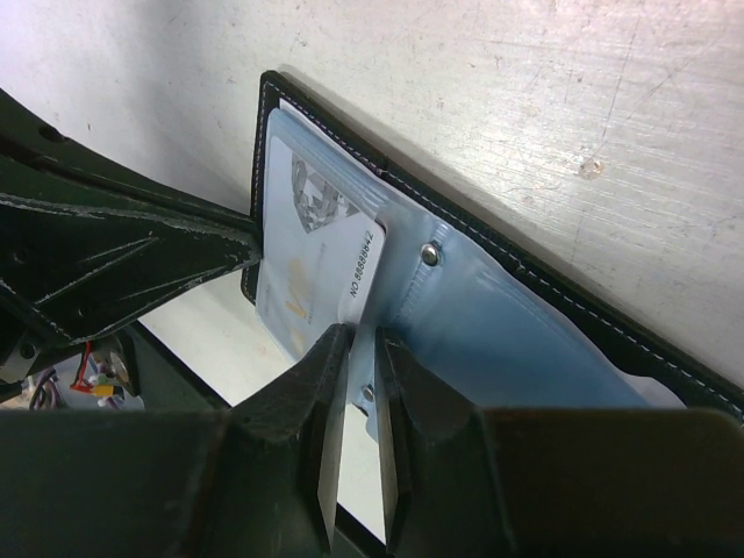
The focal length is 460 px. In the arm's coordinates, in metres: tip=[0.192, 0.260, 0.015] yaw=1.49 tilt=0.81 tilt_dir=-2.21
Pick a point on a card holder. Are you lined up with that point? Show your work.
Card holder: pixel (486, 316)
Going straight down, the gripper lands at: (360, 334)
Error right in the picture ~ 0.041 m
Error up in the picture ~ 0.023 m
Picture right, in the arm's axes = (cos(yaw), sin(yaw)) = (cos(1.49), sin(1.49)) = (0.081, 0.997)
Picture up, in the arm's axes = (-sin(yaw), cos(yaw)) = (-0.997, 0.081)
Move = error right * picture right + error up * picture up = 0.041 * (0.081, 0.997) + 0.023 * (-0.997, 0.081) = (-0.020, 0.043) m
Target = tip + move = (0.192, 0.260) + (-0.020, 0.043) = (0.172, 0.303) m
Distance to move = sqrt((-0.020)**2 + 0.043**2) = 0.047 m
Lined up (within 0.02 m)? 0.047 >= 0.02, so no
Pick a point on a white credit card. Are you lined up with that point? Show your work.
White credit card: pixel (321, 244)
Going straight down, the gripper lands at: (360, 334)
Error right in the picture ~ -0.017 m
Error up in the picture ~ 0.027 m
Picture right, in the arm's axes = (cos(yaw), sin(yaw)) = (cos(1.49), sin(1.49)) = (0.081, 0.997)
Picture up, in the arm's axes = (-sin(yaw), cos(yaw)) = (-0.997, 0.081)
Move = error right * picture right + error up * picture up = -0.017 * (0.081, 0.997) + 0.027 * (-0.997, 0.081) = (-0.028, -0.015) m
Target = tip + move = (0.192, 0.260) + (-0.028, -0.015) = (0.164, 0.245) m
Distance to move = sqrt((-0.028)**2 + (-0.015)**2) = 0.032 m
Lined up (within 0.02 m)? 0.032 >= 0.02, so no
